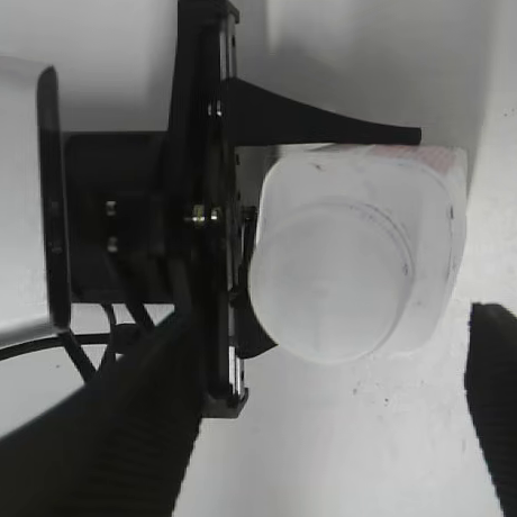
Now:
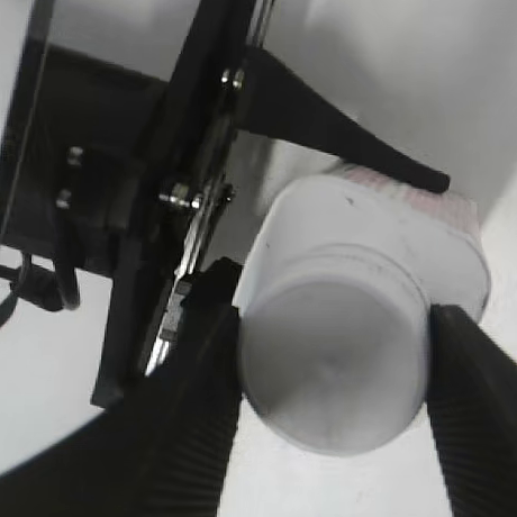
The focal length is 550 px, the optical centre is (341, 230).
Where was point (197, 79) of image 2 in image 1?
[186, 120]
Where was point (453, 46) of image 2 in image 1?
[396, 22]
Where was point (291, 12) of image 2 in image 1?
[255, 45]
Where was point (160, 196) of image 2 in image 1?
[184, 219]
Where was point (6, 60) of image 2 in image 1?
[31, 137]
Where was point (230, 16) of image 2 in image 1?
[198, 62]
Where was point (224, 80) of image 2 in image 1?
[209, 113]
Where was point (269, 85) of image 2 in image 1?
[242, 104]
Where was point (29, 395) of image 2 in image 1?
hidden
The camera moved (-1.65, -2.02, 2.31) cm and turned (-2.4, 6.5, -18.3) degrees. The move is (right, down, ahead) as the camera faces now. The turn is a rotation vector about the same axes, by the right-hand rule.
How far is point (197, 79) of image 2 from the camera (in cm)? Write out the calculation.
Match in image 1: (186, 120)
Lens distortion: small
With the camera's turn undone = (186, 120) rotated by (2.4, -6.5, 18.3) degrees = (164, 36)
Disparity in y = 36 - 79 = -43 px
Pixels from centre = 36 - 230 = -194 px
Depth = (focal length × move down - pixels from centre × move ahead) / disparity = (550 × (-2.02) - (-194) × 2.31) / (-43) = (-1111 - (-448.14)) / (-43) = -662.86 / (-43) = 15.4 cm
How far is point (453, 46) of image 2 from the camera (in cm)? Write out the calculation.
Match in image 1: (396, 22)
Lens distortion: small
With the camera's turn undone = (396, 22) rotated by (2.4, -6.5, 18.3) degrees = (401, 16)
Disparity in x = 401 - 453 = -52 px
Pixels from centre = 401 - 341 = 60 px
Depth = (focal length × move right - pixels from centre × move ahead) / disparity = (550 × (-1.65) - 60 × 2.31) / (-52) = (-907.5 - 138.6) / (-52) = -1046.1 / (-52) = 20.1 cm
